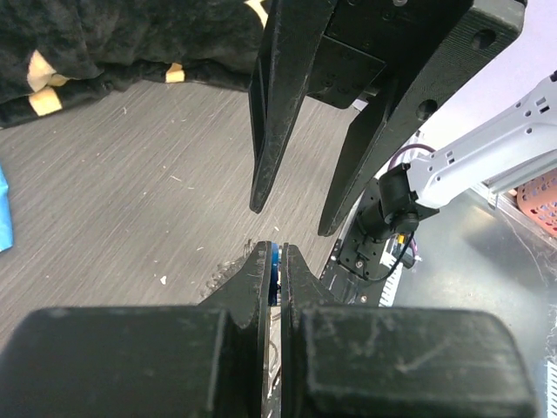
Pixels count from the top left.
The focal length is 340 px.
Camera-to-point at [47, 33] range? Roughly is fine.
39 centimeters
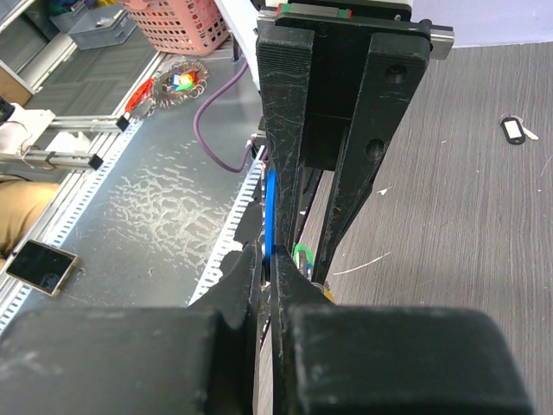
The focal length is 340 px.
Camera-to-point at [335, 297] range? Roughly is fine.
44 centimeters
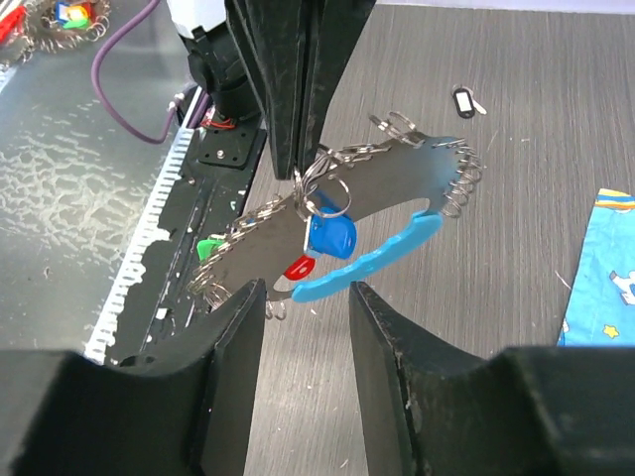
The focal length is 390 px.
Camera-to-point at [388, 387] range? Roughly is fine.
7 centimeters
